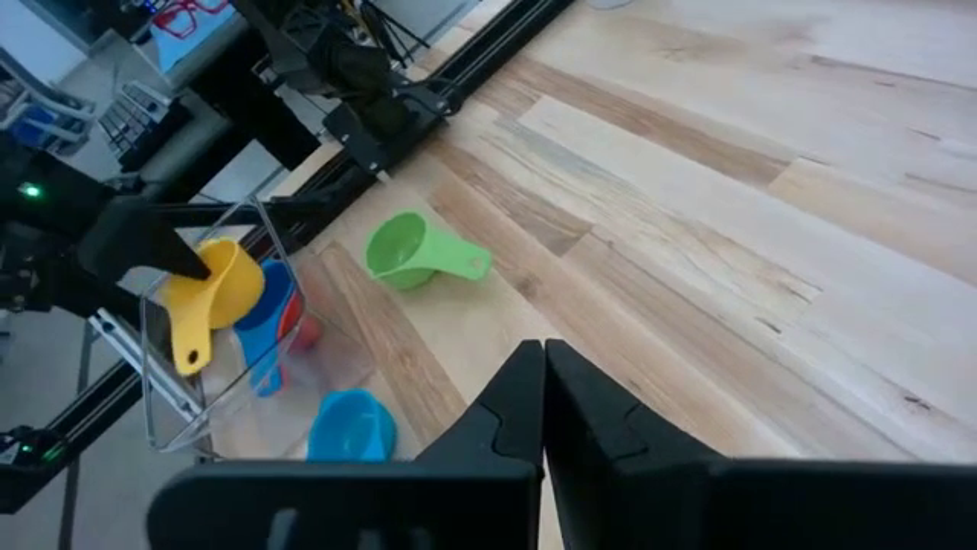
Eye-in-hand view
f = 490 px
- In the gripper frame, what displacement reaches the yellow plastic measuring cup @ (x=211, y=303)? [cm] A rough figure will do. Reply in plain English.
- Go 25 cm to the left, 10 cm down and 27 cm forward.
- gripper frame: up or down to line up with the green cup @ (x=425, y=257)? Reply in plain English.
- To aim directly at the green cup @ (x=425, y=257), the end effector must shift, in its own frame, down.
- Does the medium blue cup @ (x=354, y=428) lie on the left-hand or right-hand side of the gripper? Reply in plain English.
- Left, as far as I can tell.
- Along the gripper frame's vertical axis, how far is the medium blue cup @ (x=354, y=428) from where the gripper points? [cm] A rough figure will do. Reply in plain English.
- The up/down offset of the medium blue cup @ (x=354, y=428) from the tool axis, in the end effector's frame, is 20 cm down.
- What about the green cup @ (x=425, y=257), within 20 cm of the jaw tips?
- nope
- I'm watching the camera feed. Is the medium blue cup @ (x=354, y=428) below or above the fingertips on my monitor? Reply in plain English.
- The medium blue cup @ (x=354, y=428) appears below the fingertips in the shot.
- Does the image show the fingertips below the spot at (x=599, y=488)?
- Nope.
